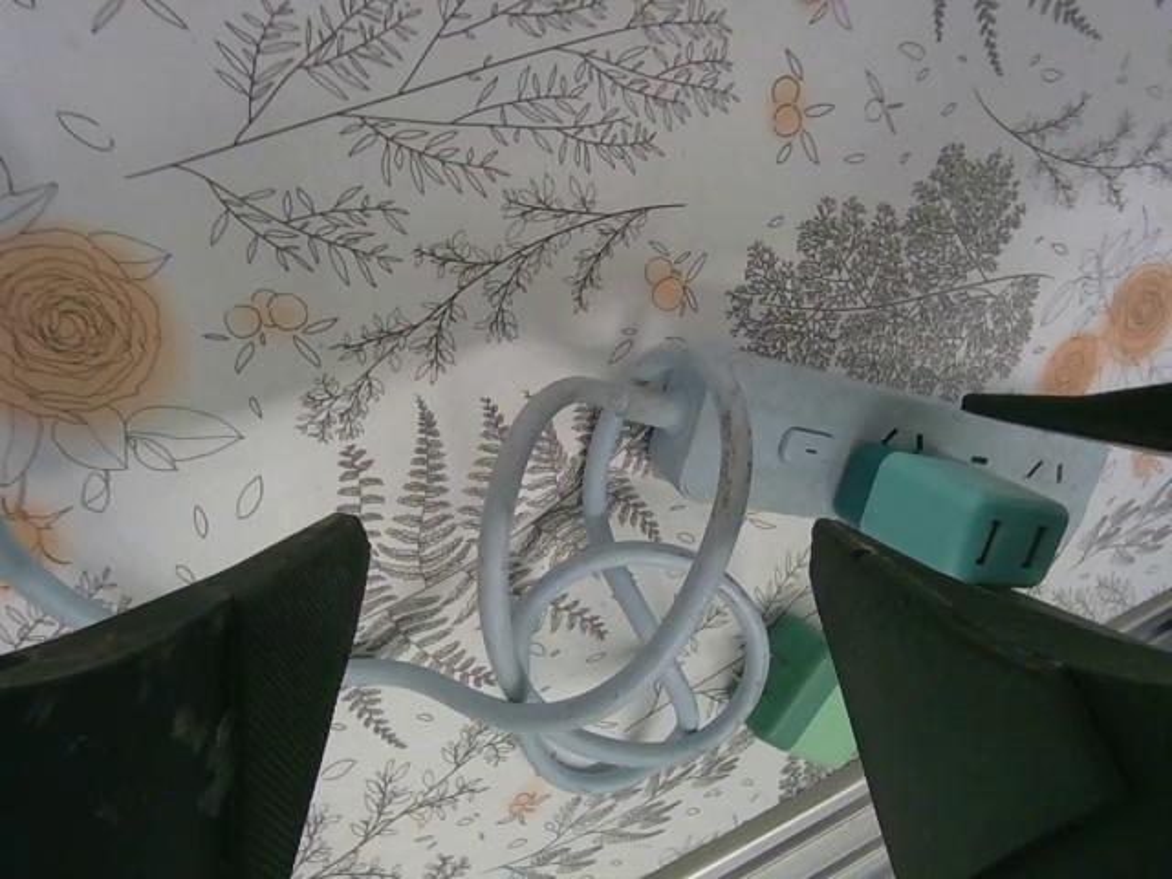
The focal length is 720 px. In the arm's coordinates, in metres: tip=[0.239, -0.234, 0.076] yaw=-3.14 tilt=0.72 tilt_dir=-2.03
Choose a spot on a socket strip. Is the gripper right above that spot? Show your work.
Socket strip: at (812, 416)
Going straight down, the gripper lands at: (522, 471)
Gap right in the image ≈ 0.084 m
Gap up in the image ≈ 0.011 m
Image right, in the arm's axes = (cos(yaw), sin(yaw)) = (cos(-3.14), sin(-3.14)) = (-1.000, -0.002)
Image up, in the arm's axes = (-sin(yaw), cos(yaw)) = (0.002, -1.000)
Move = gap right * image right + gap up * image up = 0.084 * (-1.000, -0.002) + 0.011 * (0.002, -1.000) = (-0.084, -0.011) m
New position = tip + move = (0.239, -0.234) + (-0.084, -0.011) = (0.155, -0.245) m
Length of the move = sqrt((-0.084)^2 + (-0.011)^2) = 0.085 m
Lined up (within 0.02 m)? 0.085 >= 0.02, so no
